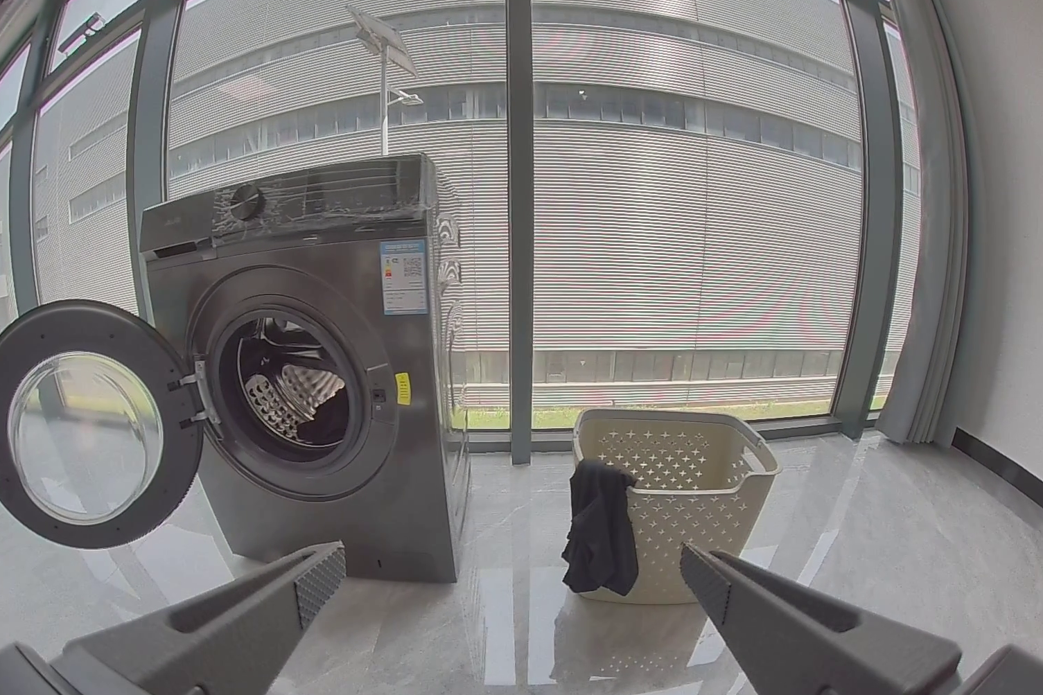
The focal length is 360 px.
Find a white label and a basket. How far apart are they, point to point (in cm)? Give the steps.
White label: pixel (402, 257), depth ≈ 50.4 cm
Basket: pixel (703, 472), depth ≈ 76.9 cm
Offset across the image ≈ 74.3 cm
Depth offset = 76.9 - 50.4 = 26.5 cm
Distance = √(offset across the image² + depth offset²) = √(74.3² + 26.5²) = 78.9 cm
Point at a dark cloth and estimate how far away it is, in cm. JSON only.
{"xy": [601, 545], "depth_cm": 52.1}
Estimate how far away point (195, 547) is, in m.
0.722
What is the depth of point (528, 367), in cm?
110.5
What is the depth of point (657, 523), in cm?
57.1
